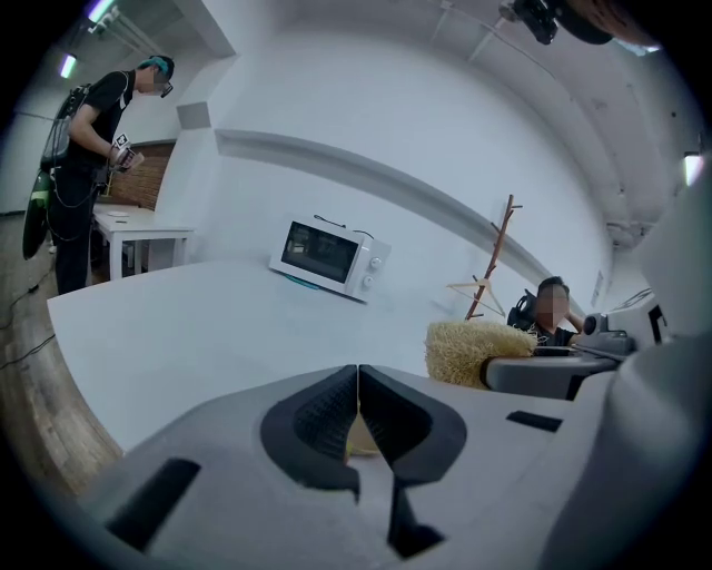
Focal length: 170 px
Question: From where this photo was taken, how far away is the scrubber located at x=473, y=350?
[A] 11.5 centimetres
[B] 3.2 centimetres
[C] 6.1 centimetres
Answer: A

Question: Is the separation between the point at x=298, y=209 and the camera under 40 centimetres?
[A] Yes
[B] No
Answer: B

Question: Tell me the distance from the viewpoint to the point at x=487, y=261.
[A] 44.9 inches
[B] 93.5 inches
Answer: A

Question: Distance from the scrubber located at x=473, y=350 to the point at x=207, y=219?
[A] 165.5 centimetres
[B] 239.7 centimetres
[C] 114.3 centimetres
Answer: A

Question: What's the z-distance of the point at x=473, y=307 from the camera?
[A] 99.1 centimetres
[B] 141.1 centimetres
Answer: A

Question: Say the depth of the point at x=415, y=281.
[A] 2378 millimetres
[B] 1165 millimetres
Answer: B

